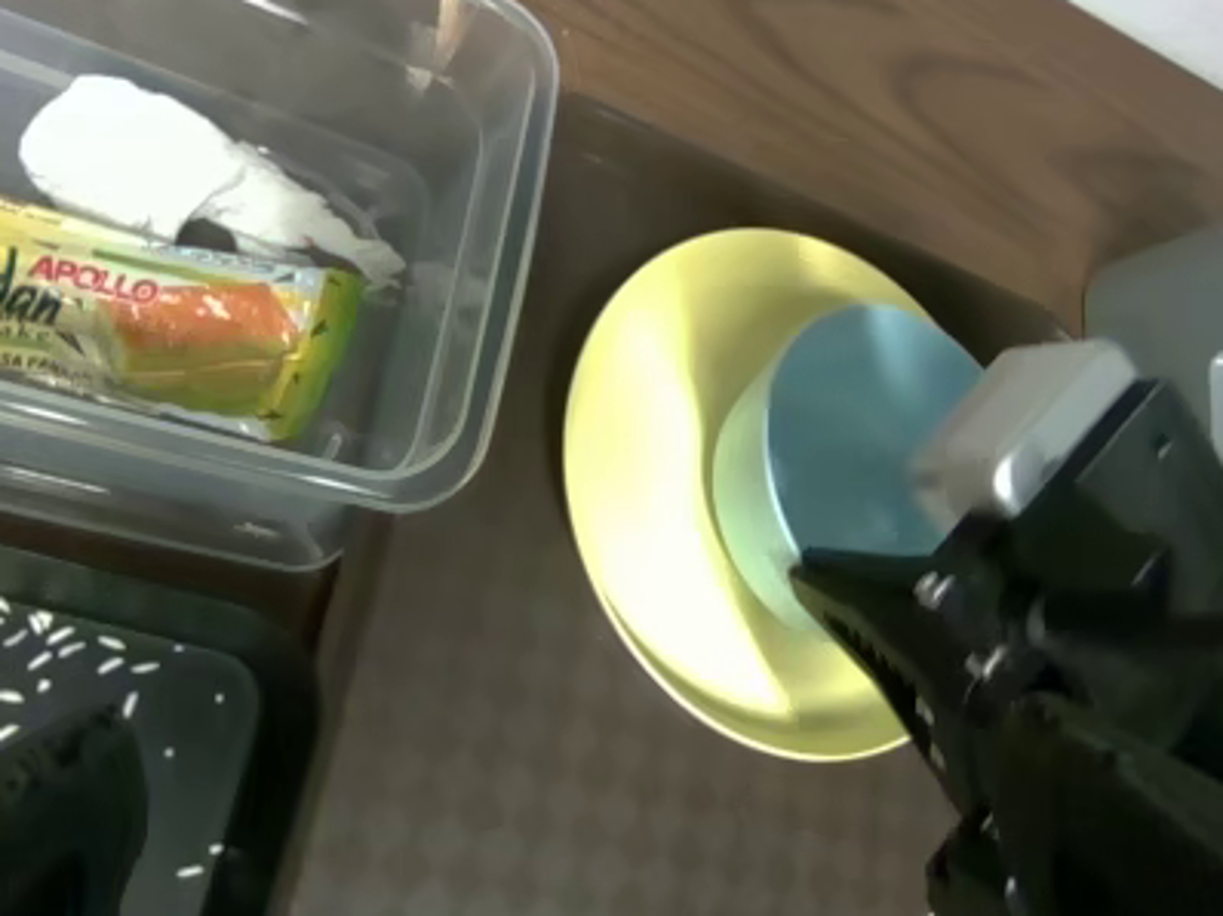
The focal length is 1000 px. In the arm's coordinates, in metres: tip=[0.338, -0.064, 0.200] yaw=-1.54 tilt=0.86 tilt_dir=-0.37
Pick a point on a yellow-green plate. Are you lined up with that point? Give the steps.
Yellow-green plate: at (726, 293)
Going straight down, the gripper lands at: (254, 730)
Error right in the picture: about 0.151 m
Error up in the picture: about 0.153 m
Picture right, in the arm's axes = (cos(yaw), sin(yaw)) = (cos(-1.54), sin(-1.54)) = (0.031, -1.000)
Picture up, in the arm's axes = (-sin(yaw), cos(yaw)) = (1.000, 0.031)
Move = error right * picture right + error up * picture up = 0.151 * (0.031, -1.000) + 0.153 * (1.000, 0.031) = (0.158, -0.146) m
New position = tip + move = (0.338, -0.064) + (0.158, -0.146) = (0.496, -0.210) m
Length of the move = sqrt(0.158^2 + (-0.146)^2) = 0.215 m
Lined up (within 0.02 m)? 0.215 >= 0.02, so no
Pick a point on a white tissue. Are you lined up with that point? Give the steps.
White tissue: at (133, 164)
Going straight down, the gripper lands at: (254, 730)
Error right in the picture: about -0.052 m
Error up in the picture: about 0.146 m
Picture right, in the arm's axes = (cos(yaw), sin(yaw)) = (cos(-1.54), sin(-1.54)) = (0.031, -1.000)
Picture up, in the arm's axes = (-sin(yaw), cos(yaw)) = (1.000, 0.031)
Move = error right * picture right + error up * picture up = -0.052 * (0.031, -1.000) + 0.146 * (1.000, 0.031) = (0.144, 0.057) m
New position = tip + move = (0.338, -0.064) + (0.144, 0.057) = (0.482, -0.007) m
Length of the move = sqrt(0.144^2 + 0.057^2) = 0.155 m
Lined up (within 0.02 m)? 0.155 >= 0.02, so no
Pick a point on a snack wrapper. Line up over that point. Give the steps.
Snack wrapper: at (112, 315)
Going straight down, the gripper lands at: (254, 730)
Error right in the picture: about -0.051 m
Error up in the picture: about 0.108 m
Picture right, in the arm's axes = (cos(yaw), sin(yaw)) = (cos(-1.54), sin(-1.54)) = (0.031, -1.000)
Picture up, in the arm's axes = (-sin(yaw), cos(yaw)) = (1.000, 0.031)
Move = error right * picture right + error up * picture up = -0.051 * (0.031, -1.000) + 0.108 * (1.000, 0.031) = (0.106, 0.054) m
New position = tip + move = (0.338, -0.064) + (0.106, 0.054) = (0.444, -0.010) m
Length of the move = sqrt(0.106^2 + 0.054^2) = 0.119 m
Already lined up (within 0.02 m)? 0.119 >= 0.02, so no
